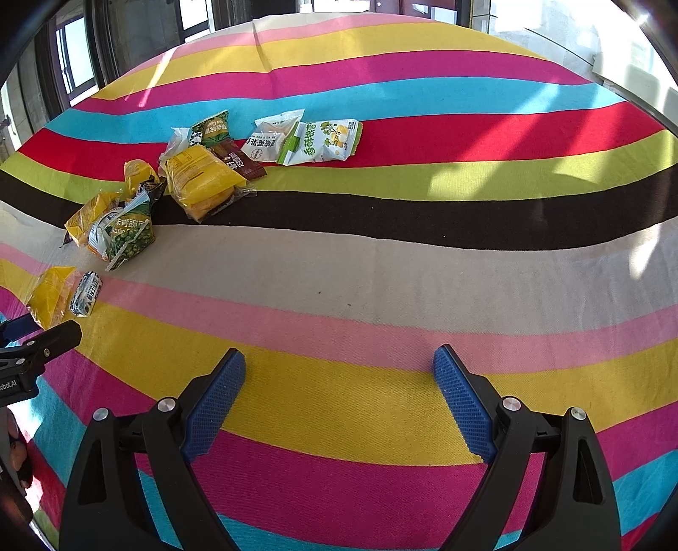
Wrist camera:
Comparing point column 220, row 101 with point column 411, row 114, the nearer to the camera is point column 411, row 114.
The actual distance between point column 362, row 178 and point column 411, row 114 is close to ten centimetres.
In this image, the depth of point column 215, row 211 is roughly eighteen centimetres.
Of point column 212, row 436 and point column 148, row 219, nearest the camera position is point column 212, row 436.
